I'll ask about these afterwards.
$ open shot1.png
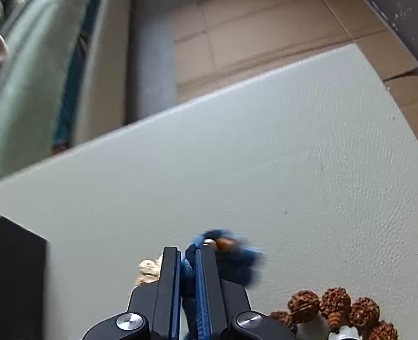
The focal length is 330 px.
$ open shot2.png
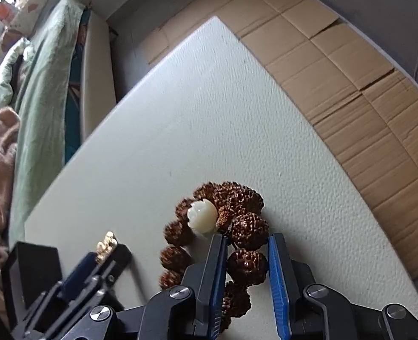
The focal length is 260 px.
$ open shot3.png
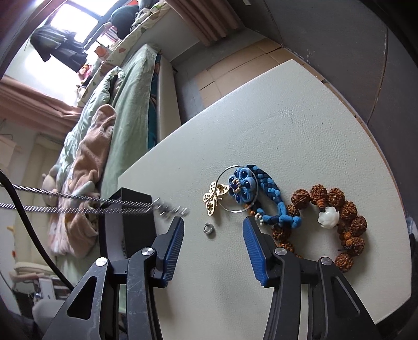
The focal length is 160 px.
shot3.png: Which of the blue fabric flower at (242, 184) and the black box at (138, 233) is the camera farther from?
The black box, by depth.
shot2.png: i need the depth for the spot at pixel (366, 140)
Its depth is about 51.0cm.
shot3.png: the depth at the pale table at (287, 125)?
I'd say 16.0cm.
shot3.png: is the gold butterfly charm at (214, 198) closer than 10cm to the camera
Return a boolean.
False
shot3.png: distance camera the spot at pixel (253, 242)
Close to 8.8cm.
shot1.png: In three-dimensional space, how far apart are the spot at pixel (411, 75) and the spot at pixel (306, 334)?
About 78.7cm apart.
